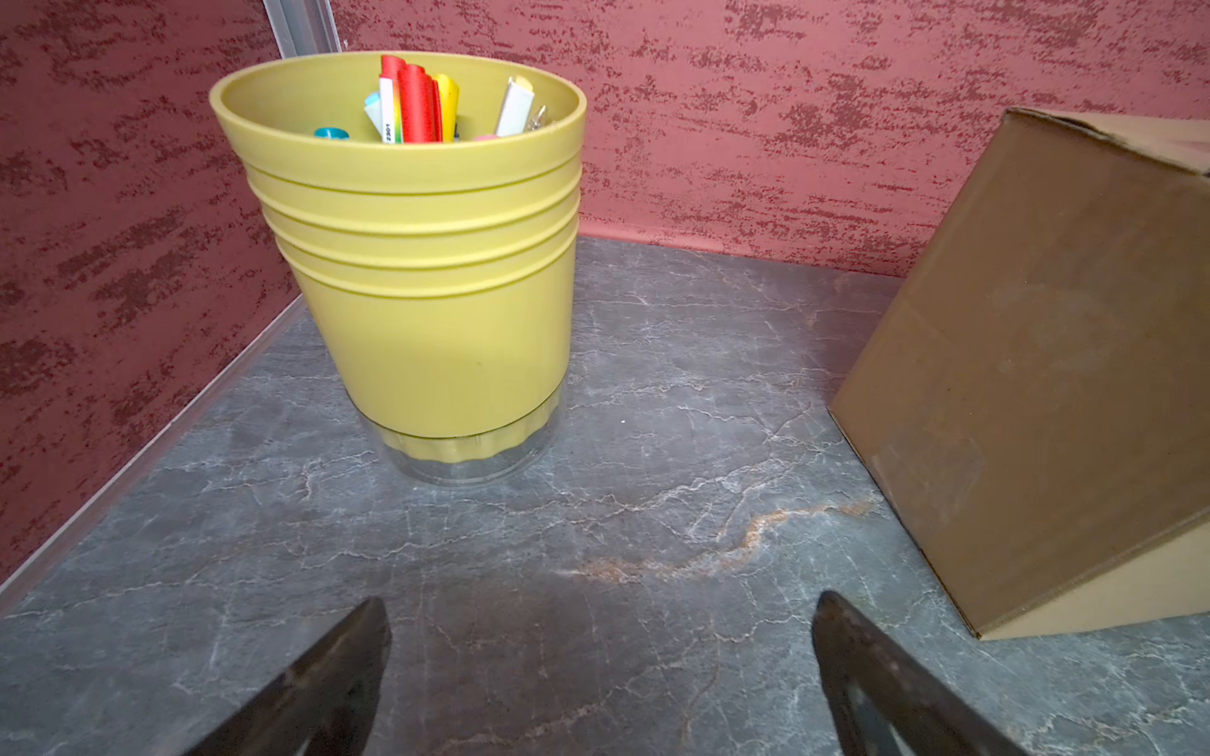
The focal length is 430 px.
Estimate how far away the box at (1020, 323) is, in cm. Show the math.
Physical size ≈ 19.9 cm
Opposite edges: (1020, 108), (1020, 635)
Size in pixels = 635 - 108 = 527 px
Depth = focal length · physical size / size in pixels = 430 · 19.9 / 527 = 16.2 cm
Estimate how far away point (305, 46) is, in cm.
34.5
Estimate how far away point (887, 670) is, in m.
0.07
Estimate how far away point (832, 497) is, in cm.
23.4
